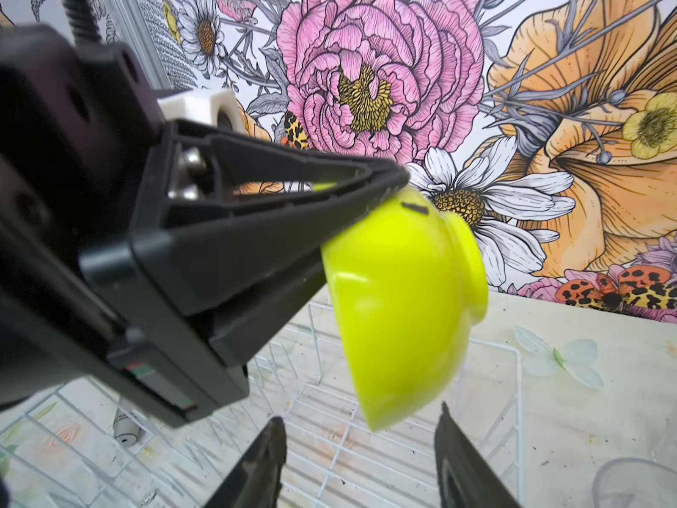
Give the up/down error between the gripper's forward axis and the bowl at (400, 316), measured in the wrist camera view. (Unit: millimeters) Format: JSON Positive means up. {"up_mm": 38}
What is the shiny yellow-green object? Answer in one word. Bowl
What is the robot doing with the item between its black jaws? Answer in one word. Holding
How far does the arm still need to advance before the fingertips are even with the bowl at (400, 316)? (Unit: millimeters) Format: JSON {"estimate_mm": 7}
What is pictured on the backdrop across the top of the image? It is a colorful illustration of large flowers.
